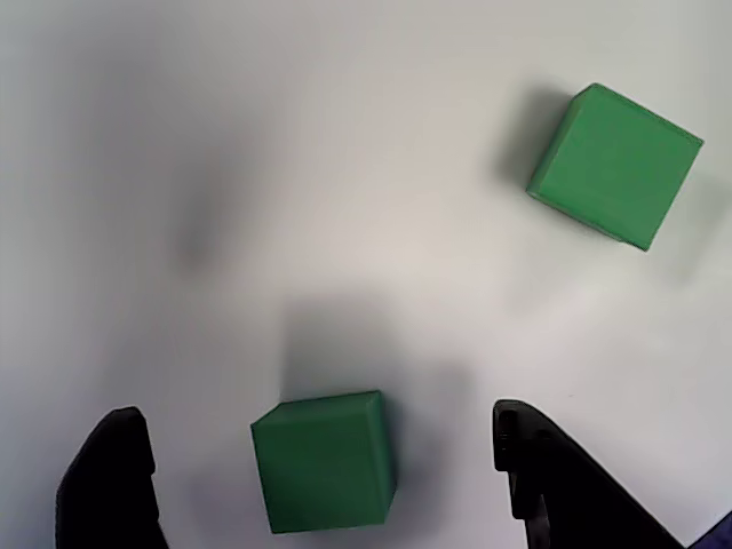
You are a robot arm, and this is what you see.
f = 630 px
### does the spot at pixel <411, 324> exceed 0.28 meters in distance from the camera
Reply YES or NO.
NO.

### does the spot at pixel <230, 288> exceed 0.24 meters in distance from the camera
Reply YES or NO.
NO.

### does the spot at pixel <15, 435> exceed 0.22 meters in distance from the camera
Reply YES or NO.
NO.

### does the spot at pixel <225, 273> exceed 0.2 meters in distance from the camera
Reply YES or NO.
NO.

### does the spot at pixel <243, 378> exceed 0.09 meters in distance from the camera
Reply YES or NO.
YES.

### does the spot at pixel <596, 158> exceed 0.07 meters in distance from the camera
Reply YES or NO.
YES.

